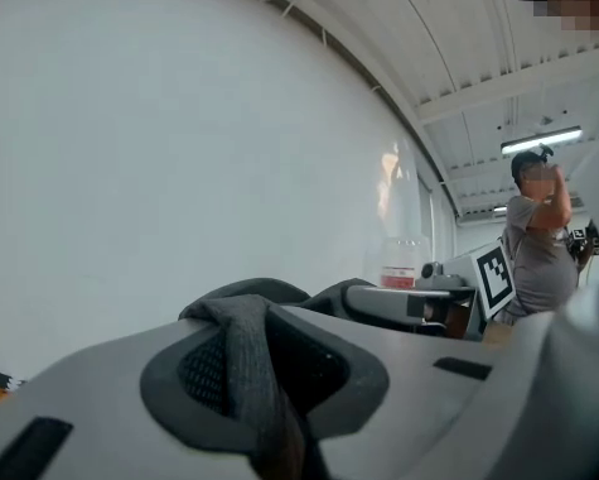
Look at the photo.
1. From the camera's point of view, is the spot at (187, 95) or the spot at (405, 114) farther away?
The spot at (405, 114) sits farther back.
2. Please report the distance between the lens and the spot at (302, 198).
Approximately 78.0cm.
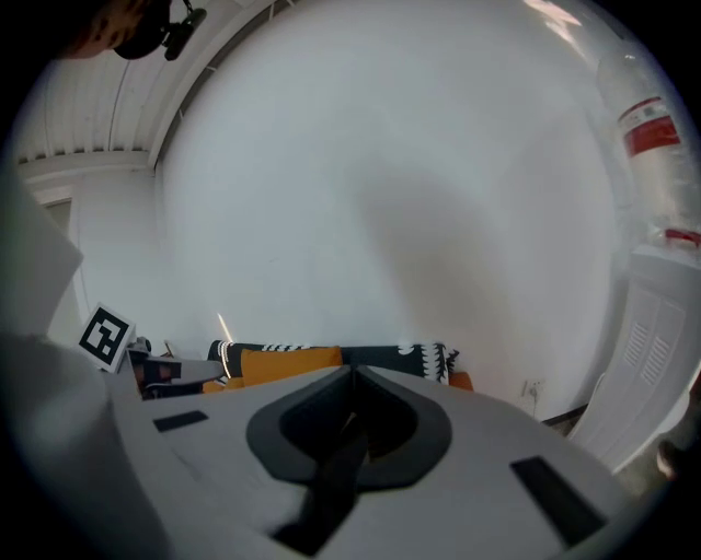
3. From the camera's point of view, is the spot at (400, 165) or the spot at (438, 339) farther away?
The spot at (438, 339) sits farther back.
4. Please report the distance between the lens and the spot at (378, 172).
Approximately 37.8cm.
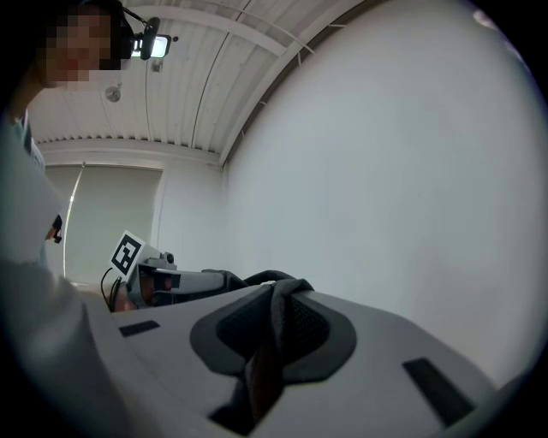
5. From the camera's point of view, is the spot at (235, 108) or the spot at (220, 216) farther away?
The spot at (220, 216) sits farther back.
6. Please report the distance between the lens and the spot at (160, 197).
Approximately 148.9cm.
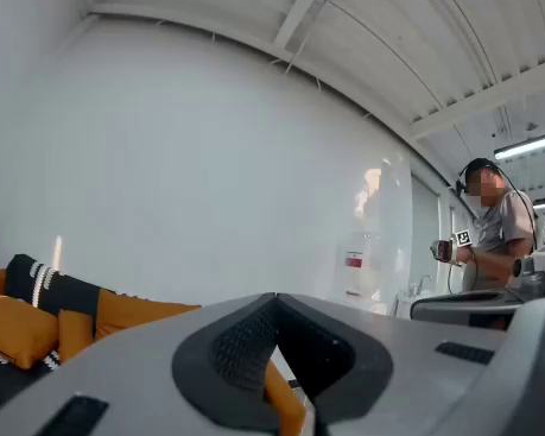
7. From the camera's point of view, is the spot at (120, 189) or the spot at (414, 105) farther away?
The spot at (414, 105) sits farther back.
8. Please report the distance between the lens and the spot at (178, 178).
Approximately 99.6cm.
